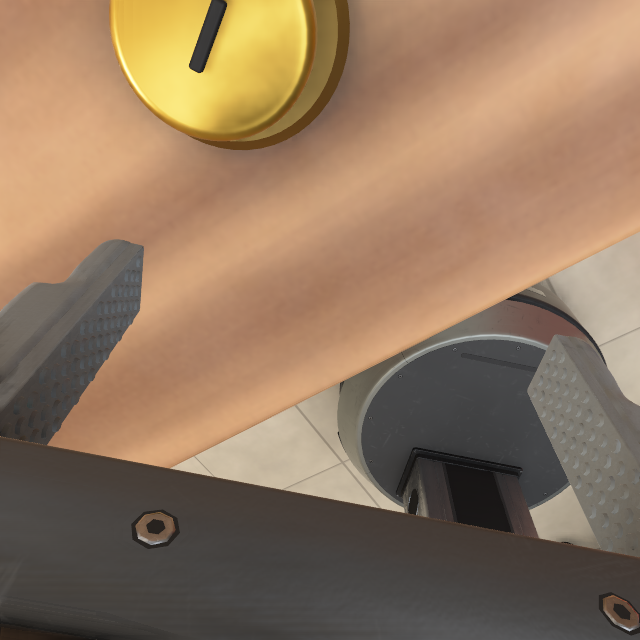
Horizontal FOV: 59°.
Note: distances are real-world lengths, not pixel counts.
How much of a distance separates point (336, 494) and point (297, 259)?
140.9 cm

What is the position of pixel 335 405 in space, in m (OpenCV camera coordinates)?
(0.039, 0.214, 1.402)

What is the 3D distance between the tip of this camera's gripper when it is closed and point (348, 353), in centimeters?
11.0

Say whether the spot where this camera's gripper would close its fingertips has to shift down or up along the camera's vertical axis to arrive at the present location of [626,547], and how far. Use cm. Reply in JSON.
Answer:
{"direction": "down", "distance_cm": 4.3}

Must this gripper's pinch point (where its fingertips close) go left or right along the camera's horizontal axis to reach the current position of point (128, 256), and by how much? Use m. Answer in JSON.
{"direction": "left", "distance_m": 0.054}

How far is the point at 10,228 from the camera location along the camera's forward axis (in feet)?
0.781

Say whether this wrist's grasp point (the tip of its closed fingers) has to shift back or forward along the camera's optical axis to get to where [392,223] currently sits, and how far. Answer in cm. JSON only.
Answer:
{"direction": "forward", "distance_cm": 7.7}

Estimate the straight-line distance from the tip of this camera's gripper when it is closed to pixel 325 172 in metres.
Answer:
0.090

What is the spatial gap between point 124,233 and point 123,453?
0.126m

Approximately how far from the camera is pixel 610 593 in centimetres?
6.2

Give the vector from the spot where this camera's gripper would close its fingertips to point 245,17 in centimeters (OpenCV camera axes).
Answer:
(-2.8, -8.5, 0.4)

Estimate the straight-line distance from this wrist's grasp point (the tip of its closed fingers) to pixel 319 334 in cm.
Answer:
10.5

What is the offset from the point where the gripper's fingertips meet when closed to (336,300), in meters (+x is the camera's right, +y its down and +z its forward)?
(0.000, -0.009, 0.096)

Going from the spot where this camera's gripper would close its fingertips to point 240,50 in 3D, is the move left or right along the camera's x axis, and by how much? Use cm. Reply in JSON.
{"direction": "left", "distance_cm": 3.0}

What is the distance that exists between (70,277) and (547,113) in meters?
0.176

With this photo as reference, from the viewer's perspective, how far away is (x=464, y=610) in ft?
0.186

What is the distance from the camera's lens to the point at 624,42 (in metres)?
0.195

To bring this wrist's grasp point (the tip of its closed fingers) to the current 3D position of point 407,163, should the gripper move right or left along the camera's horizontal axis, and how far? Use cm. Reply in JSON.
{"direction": "right", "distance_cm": 2.7}

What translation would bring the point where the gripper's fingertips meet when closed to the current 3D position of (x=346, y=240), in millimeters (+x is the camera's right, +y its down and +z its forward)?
(4, -34, 82)

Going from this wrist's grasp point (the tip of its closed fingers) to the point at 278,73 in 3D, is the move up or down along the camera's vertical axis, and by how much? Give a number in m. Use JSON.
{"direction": "up", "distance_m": 0.072}
